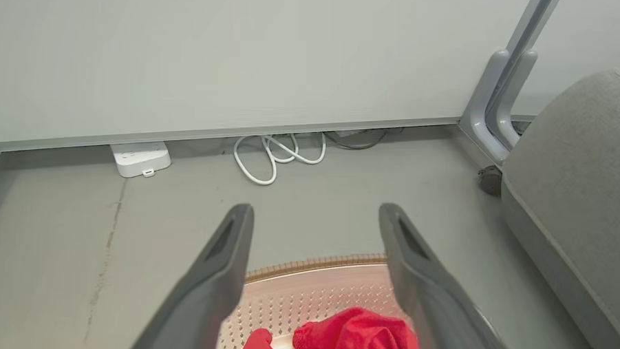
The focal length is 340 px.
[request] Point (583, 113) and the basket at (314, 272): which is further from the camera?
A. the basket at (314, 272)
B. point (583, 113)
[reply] B
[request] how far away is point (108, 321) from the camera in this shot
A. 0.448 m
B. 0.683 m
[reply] A
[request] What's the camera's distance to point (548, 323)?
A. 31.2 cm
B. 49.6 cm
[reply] B
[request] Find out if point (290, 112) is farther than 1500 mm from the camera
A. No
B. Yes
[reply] A
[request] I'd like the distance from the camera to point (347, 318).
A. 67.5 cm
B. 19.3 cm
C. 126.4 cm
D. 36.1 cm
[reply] D
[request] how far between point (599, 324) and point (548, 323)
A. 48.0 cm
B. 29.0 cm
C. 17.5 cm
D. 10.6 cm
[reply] D
